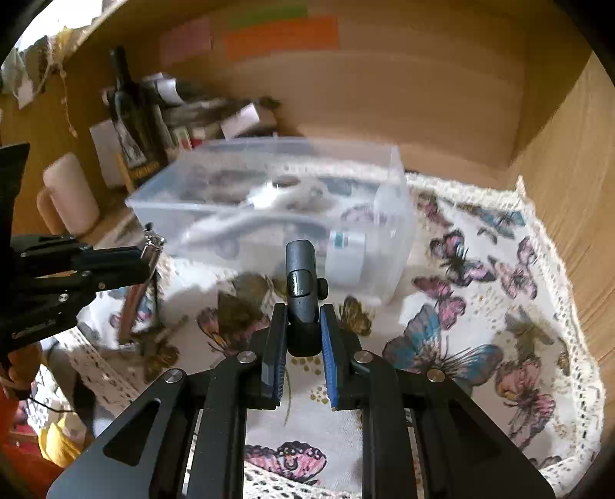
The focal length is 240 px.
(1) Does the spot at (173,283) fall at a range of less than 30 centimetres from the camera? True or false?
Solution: true
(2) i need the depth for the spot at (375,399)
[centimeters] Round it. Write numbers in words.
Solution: six centimetres
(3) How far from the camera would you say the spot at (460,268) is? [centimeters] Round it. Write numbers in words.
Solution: twenty centimetres
